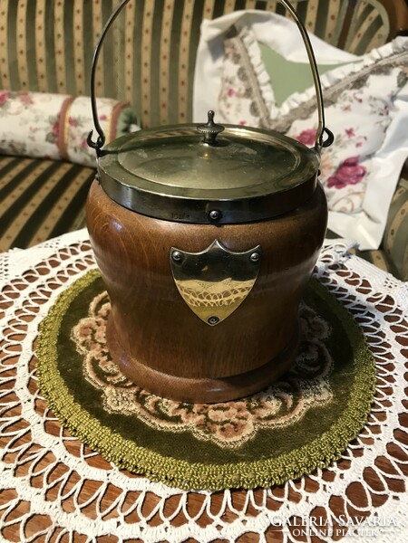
Question: the metal lid further than 20 cm from cam
Answer: Yes.

Question: how far apart the green velvet mat near (x=206, y=428) and the round wooden body near (x=169, y=319)
Answer: 8.2 cm.

Question: Checking: how far is pixel (x=384, y=230) from the metal lid near (x=208, y=172)?
Answer: 32.3 cm.

Question: Judging by depth only, is pixel (x=384, y=230) nearer to the viewer than pixel (x=363, y=455)?
Answer: No.

Question: how far away is the round wooden body from the camera in this shot
Answer: 49.2 cm.

